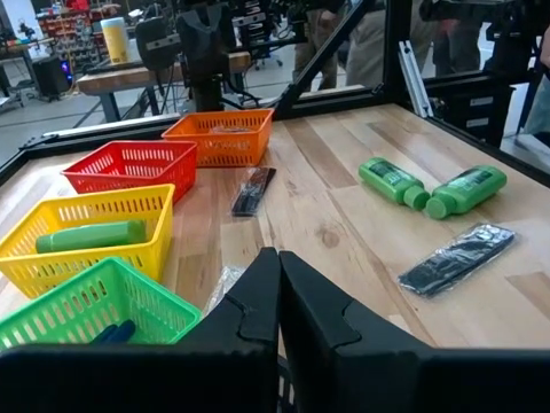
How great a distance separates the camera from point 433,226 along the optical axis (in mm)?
439

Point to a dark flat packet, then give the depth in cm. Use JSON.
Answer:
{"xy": [457, 258], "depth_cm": 37.5}

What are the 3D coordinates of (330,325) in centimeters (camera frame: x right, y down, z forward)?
(0.9, 2.1, 6.5)

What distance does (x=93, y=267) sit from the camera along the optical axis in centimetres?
31.0

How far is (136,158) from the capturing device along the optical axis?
634 mm

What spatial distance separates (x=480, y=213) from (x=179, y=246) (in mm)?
360

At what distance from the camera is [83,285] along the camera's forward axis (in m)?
0.307

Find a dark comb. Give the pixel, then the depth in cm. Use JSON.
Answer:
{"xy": [254, 191], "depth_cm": 55.7}

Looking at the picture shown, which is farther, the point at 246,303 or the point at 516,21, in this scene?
the point at 516,21

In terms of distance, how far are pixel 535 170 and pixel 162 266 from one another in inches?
19.80

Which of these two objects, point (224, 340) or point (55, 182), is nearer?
point (224, 340)

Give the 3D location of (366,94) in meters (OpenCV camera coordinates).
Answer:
(0.212, -0.262, 0.895)

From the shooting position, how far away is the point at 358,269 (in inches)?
14.94

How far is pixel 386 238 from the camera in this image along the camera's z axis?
425 millimetres

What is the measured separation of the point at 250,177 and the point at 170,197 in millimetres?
201

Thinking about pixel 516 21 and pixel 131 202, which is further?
pixel 516 21

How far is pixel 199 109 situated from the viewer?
0.729 meters

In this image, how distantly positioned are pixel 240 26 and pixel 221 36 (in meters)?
0.040

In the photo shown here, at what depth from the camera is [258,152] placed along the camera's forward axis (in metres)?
0.637
